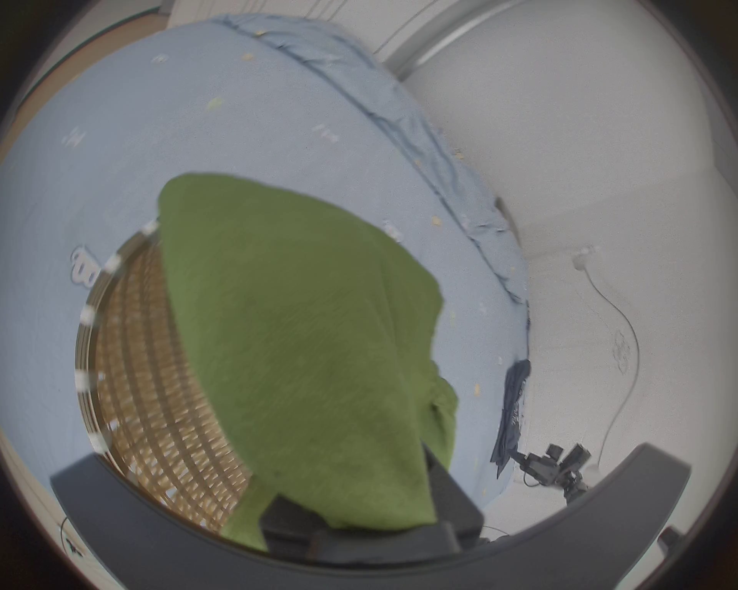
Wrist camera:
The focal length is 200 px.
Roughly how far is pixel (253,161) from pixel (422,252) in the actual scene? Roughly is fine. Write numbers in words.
thirty-four centimetres
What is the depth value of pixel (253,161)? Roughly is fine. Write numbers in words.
twenty-two centimetres
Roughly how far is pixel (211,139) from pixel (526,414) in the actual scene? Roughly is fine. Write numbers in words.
one hundred fifty centimetres
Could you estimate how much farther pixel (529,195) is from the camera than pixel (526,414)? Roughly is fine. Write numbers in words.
forty-three centimetres
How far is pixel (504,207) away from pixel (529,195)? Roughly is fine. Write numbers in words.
twenty-six centimetres
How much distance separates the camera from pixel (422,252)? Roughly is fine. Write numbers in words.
forty-one centimetres
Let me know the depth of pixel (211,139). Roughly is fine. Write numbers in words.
eighteen centimetres
